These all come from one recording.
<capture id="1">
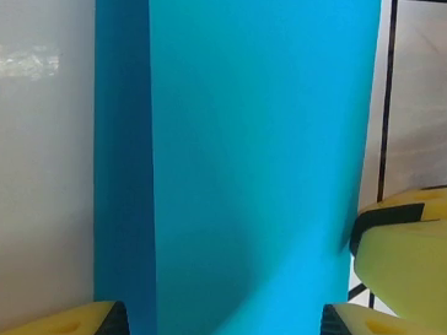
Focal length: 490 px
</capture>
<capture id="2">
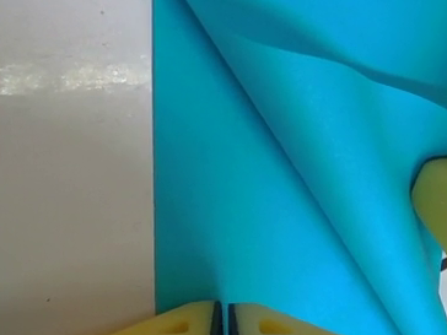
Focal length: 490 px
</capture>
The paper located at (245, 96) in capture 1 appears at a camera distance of 4.1 inches.
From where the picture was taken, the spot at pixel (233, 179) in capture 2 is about 3.7 inches away.
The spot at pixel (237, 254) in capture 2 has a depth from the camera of 3.8 inches.
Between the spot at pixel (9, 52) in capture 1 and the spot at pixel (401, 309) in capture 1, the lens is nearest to the spot at pixel (9, 52) in capture 1.
